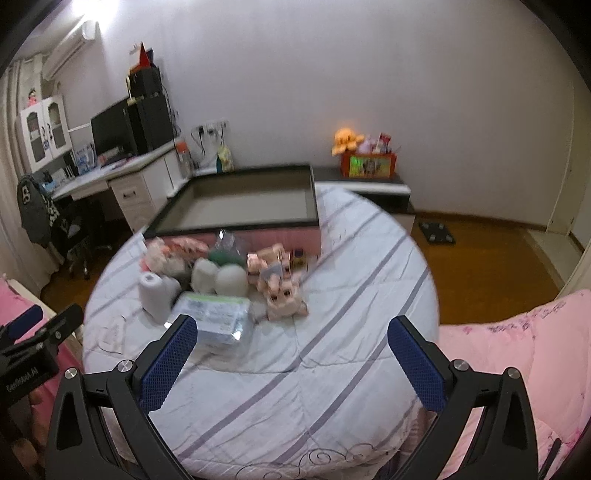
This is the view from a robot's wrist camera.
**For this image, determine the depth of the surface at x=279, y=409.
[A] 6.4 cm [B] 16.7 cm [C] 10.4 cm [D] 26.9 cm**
B

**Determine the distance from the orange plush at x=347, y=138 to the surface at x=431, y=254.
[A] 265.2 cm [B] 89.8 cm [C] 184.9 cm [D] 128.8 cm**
B

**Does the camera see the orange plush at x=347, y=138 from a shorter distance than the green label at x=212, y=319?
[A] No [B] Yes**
A

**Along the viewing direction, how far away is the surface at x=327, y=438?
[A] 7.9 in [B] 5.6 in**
B

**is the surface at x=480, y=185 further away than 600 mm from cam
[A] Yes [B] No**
A

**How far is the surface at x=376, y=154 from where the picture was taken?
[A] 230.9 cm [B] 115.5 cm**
B

